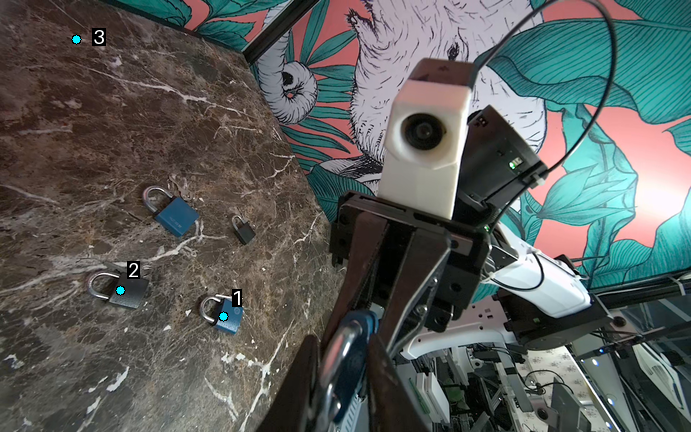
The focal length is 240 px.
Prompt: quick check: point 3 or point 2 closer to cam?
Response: point 2

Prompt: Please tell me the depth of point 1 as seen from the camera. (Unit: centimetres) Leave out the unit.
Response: 34.1

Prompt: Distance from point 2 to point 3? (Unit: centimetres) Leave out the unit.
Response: 32.6

